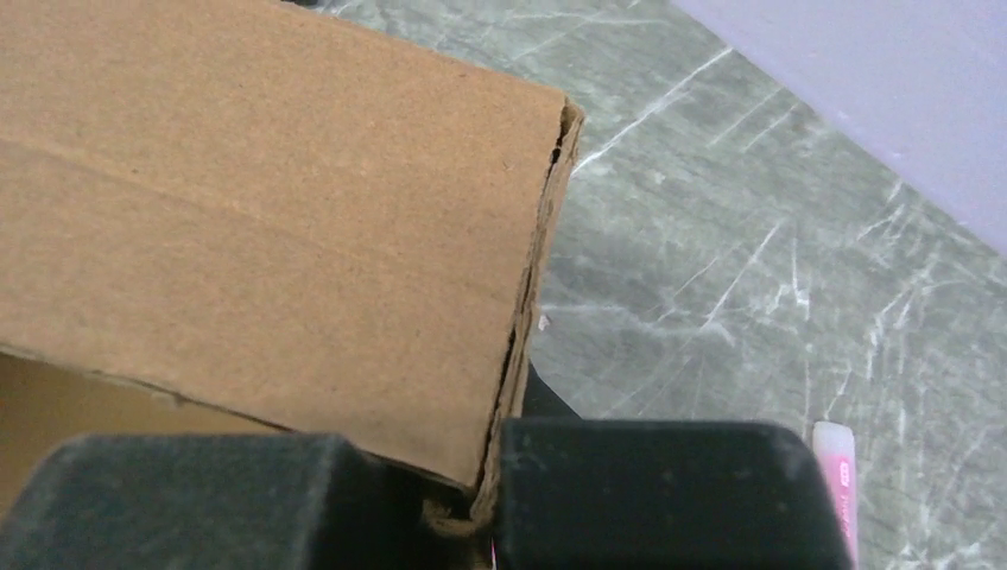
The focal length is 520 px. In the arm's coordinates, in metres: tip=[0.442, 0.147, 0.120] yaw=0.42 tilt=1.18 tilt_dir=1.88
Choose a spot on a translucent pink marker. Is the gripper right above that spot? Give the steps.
Translucent pink marker: at (830, 434)
Spot straight below the gripper: (443, 385)
Error right in the image ≈ 0.219 m
Error up in the image ≈ -0.021 m
Image right, in the arm's axes = (cos(yaw), sin(yaw)) = (cos(0.42), sin(0.42)) = (0.913, 0.408)
Image up, in the arm's axes = (-sin(yaw), cos(yaw)) = (-0.408, 0.913)
Move = error right · image right + error up · image up = 0.219 · (0.913, 0.408) + (-0.021) · (-0.408, 0.913) = (0.209, 0.070) m
New position = tip + move = (0.442, 0.147) + (0.209, 0.070) = (0.651, 0.217) m
Length of the move = √(0.209² + 0.070²) = 0.220 m
Lined up (within 0.02 m)? 0.220 ≥ 0.02, so no
